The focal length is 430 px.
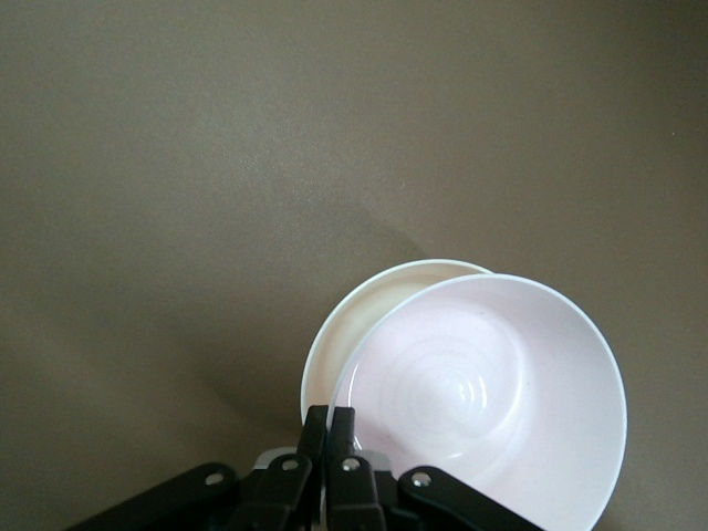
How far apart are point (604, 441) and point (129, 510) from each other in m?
0.167

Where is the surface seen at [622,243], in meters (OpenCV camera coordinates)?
(0.153, -0.015, 0.246)

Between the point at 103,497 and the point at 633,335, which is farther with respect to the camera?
the point at 633,335

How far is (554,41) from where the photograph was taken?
0.774 ft

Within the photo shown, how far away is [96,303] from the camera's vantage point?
0.676 ft

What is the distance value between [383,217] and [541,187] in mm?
91

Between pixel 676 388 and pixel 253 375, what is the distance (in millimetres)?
249

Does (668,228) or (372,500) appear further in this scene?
(668,228)

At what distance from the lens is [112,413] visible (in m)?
0.210

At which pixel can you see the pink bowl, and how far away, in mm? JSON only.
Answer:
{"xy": [487, 399], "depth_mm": 198}

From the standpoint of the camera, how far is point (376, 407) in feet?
0.633

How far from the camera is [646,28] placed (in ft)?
0.798

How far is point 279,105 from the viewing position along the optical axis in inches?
8.44

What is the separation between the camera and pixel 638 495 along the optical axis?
256 millimetres

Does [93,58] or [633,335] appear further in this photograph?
[633,335]

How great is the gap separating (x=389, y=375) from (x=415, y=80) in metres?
0.152

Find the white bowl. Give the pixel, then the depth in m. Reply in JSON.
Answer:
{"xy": [360, 315], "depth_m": 0.215}

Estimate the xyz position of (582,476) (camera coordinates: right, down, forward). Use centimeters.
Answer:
(9.0, 8.3, 17.1)

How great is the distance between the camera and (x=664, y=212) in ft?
0.818
